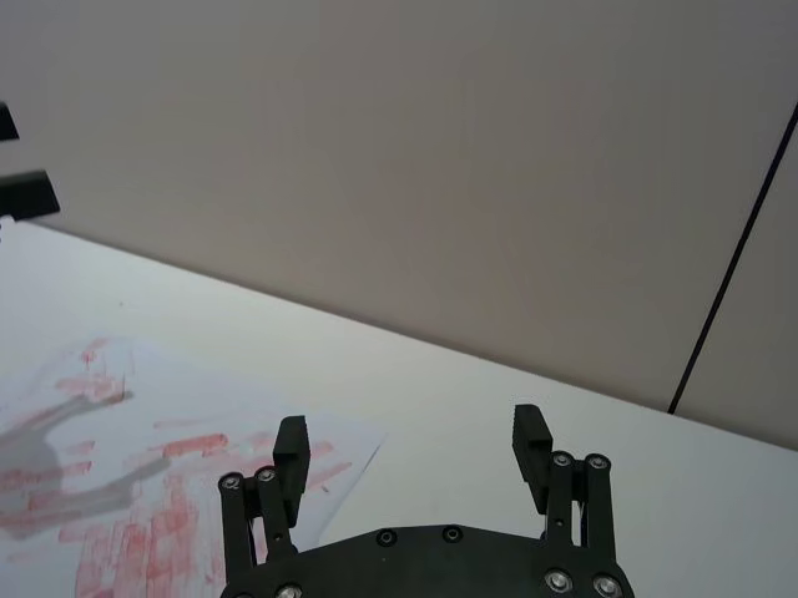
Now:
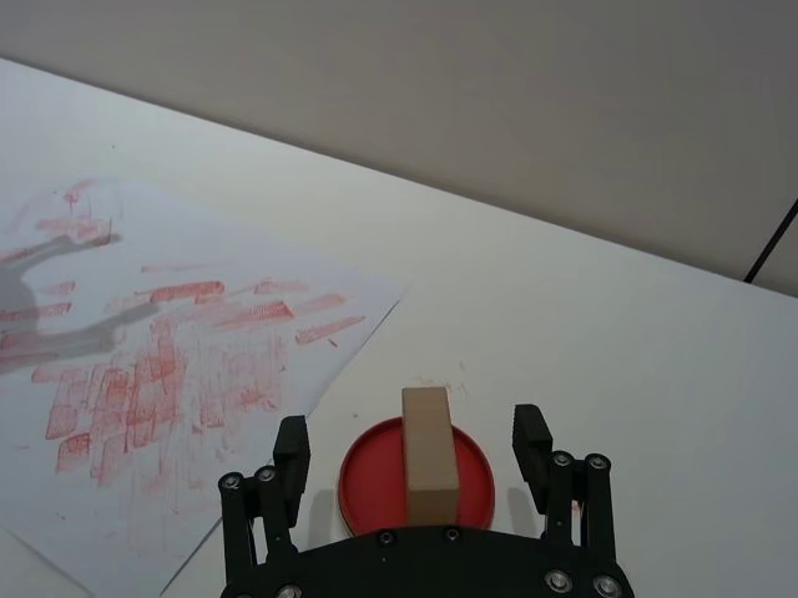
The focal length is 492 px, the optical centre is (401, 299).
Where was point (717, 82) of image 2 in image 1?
[622, 257]
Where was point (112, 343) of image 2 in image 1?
[130, 499]
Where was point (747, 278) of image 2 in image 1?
[670, 409]
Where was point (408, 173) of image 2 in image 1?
[382, 322]
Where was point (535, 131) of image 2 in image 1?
[487, 290]
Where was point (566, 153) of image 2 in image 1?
[513, 308]
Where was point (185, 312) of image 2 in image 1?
[194, 465]
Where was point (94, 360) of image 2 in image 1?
[114, 517]
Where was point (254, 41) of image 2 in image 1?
[251, 216]
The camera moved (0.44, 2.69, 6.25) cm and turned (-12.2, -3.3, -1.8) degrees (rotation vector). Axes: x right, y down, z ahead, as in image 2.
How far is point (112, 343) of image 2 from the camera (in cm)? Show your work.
In image 1: (130, 499)
Lens distortion: small
Corrected for the turn = (130, 499) rotated by (12.2, 3.3, 1.8) degrees = (176, 374)
Shift in x = 176 − 112 = 64 px
Pixels from centre = 176 − 401 = -225 px
Depth = (focal length × move right − pixels from centre × move ahead) ÷ shift = (492 × 0.44 − (-225) × 6.25) ÷ 64 = (216.48 − (-1406.25)) ÷ 64 = 1622.73 ÷ 64 = 25.4 cm
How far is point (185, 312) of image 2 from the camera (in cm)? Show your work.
In image 1: (194, 465)
Lens distortion: small
Corrected for the turn = (194, 465) rotated by (12.2, 3.3, 1.8) degrees = (232, 347)
Shift in x = 232 − 185 = 47 px
Pixels from centre = 232 − 401 = -169 px
Depth = (focal length × move right − pixels from centre × move ahead) ÷ shift = (492 × 0.44 − (-169) × 6.25) ÷ 47 = (216.48 − (-1056.25)) ÷ 47 = 1272.73 ÷ 47 = 27.1 cm
